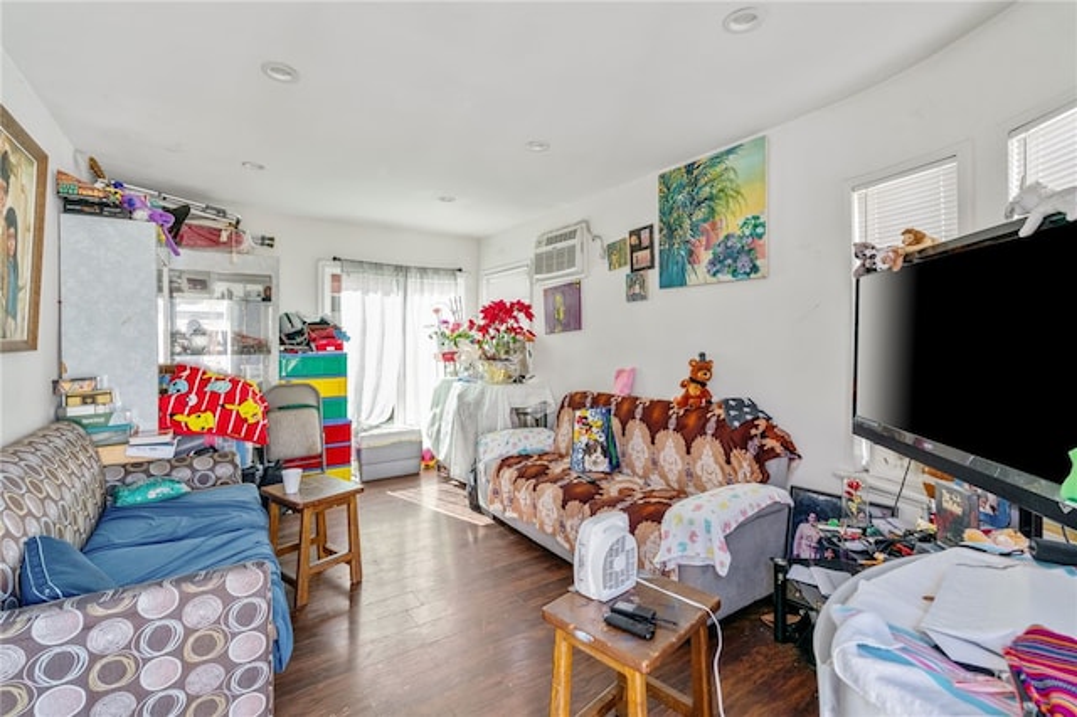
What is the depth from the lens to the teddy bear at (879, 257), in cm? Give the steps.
Edge pixels: (853, 257), (906, 253)
Actual size across the view ≈ 19.3 cm
Size in pixels = √((906 − 853)² + (257 − 253)²) = 53 px
Focal length ≈ 500 px
Distance from the camera = focal length × actual size / size in pixels = 500 × 19.3 / 53 = 182.1 cm
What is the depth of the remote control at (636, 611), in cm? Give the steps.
Edge pixels: (609, 606), (656, 618)
Actual size across the view ≈ 13.4 cm
Size in pixels = √((656 − 609)² + (618 − 606)²) = 49 px
Distance from the camera = focal length × actual size / size in pixels = 500 × 13.4 / 49 = 136.7 cm
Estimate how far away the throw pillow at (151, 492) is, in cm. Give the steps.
Edge pixels: (112, 502), (189, 486)
Actual size across the view ≈ 38.5 cm
Size in pixels = √((189 − 112)² + (502 − 486)²) = 79 px
Distance from the camera = focal length × actual size / size in pixels = 500 × 38.5 / 79 = 243.7 cm
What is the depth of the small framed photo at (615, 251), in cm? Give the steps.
Edge pixels: (617, 239), (617, 269)
Actual size across the view ≈ 22.3 cm
Size in pixels = 269 − 239 = 30 px
Distance from the camera = focal length × actual size / size in pixels = 500 × 22.3 / 30 = 371.7 cm
